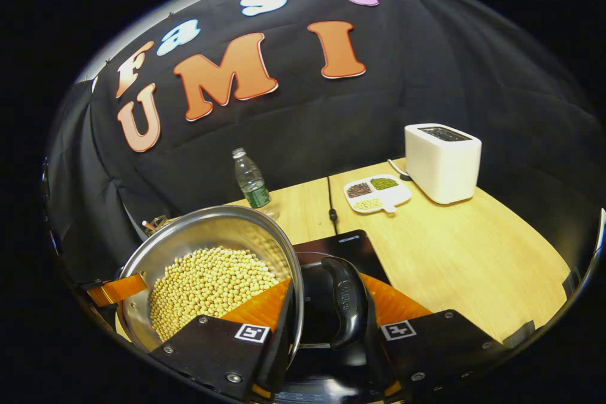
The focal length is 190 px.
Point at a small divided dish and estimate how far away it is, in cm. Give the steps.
Location: (364, 195)
Opposite edges: (344, 194), (410, 192)
Apparent span = √((410 - 344)² + (194 - 192)²) = 66 px
Physical span ≈ 17.3 cm
Depth = focal length · physical span / apparent span = 190 · 17.3 / 66 = 49.8 cm
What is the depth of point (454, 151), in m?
0.292
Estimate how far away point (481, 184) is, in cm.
68.0
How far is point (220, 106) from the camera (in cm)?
55.6
